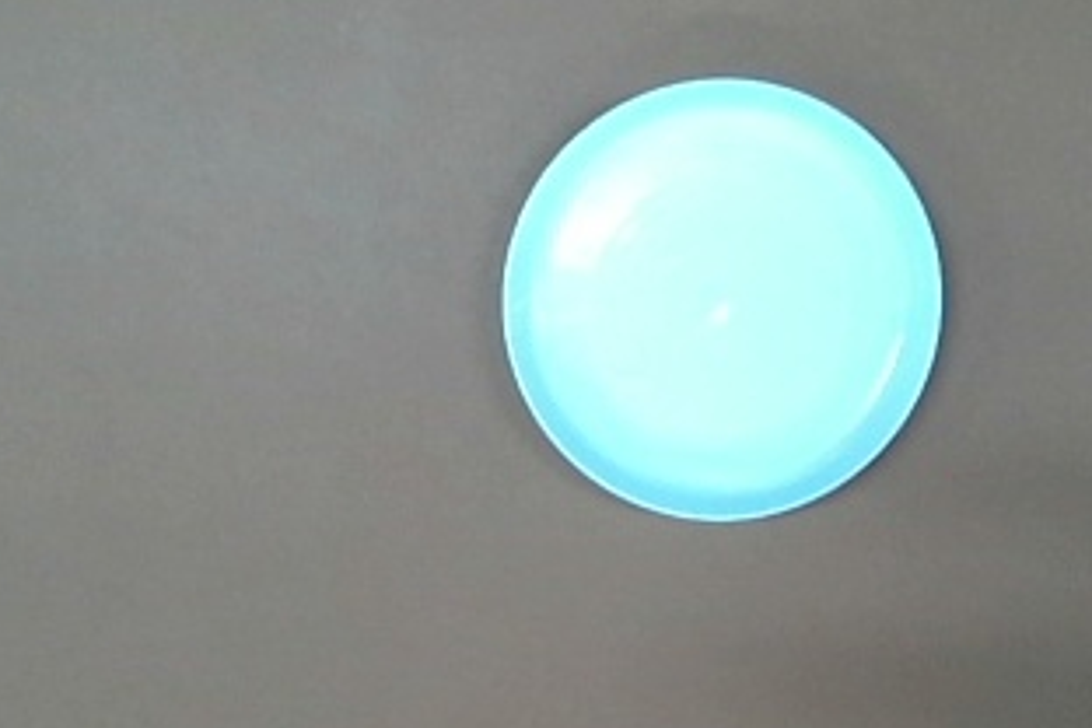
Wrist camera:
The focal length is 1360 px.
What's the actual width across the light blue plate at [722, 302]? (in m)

It measures about 0.187m.

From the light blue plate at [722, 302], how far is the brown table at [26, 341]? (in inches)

approx 12.5in

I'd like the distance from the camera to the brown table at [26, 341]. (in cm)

Looks like 61.8cm.

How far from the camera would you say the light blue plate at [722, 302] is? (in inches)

Roughly 23.1in.

